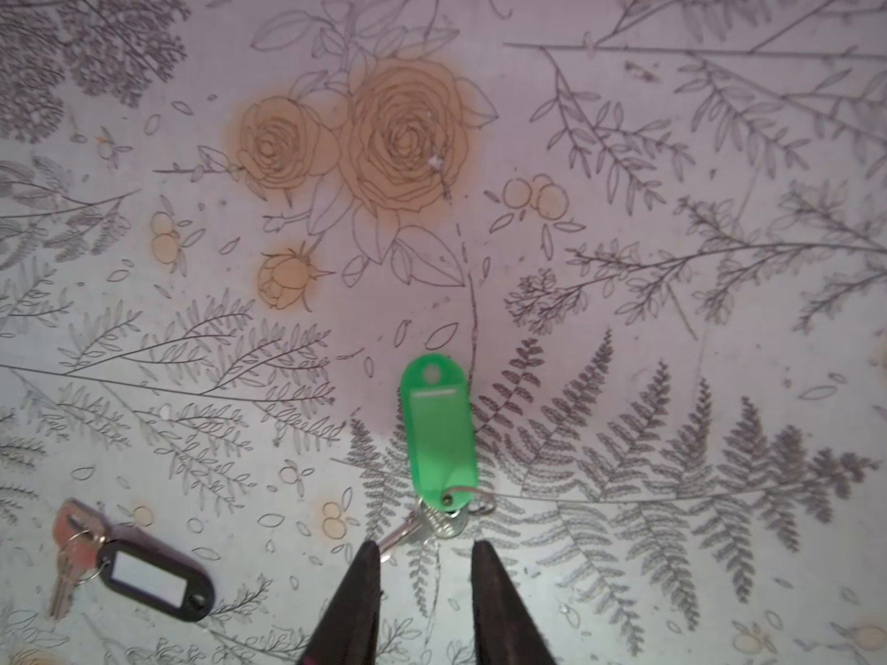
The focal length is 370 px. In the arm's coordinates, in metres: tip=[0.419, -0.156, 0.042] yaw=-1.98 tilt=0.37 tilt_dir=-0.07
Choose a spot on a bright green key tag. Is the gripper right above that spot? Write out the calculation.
Bright green key tag: at (437, 412)
Going straight down, the gripper lands at: (434, 504)
Gap right in the picture ≈ 0.000 m
Gap up in the picture ≈ 0.030 m
Picture right, in the arm's axes = (cos(yaw), sin(yaw)) = (cos(-1.98), sin(-1.98)) = (-0.398, -0.917)
Picture up, in the arm's axes = (-sin(yaw), cos(yaw)) = (0.917, -0.398)
Move = gap right × picture right + gap up × picture up = 0.000 × (-0.398, -0.917) + 0.030 × (0.917, -0.398) = (0.028, -0.012) m
New position = tip + move = (0.419, -0.156) + (0.028, -0.012) = (0.447, -0.168) m
Length of the move = √(0.028² + (-0.012)²) = 0.030 m
Lined up (within 0.02 m)? 0.030 ≥ 0.02, so no
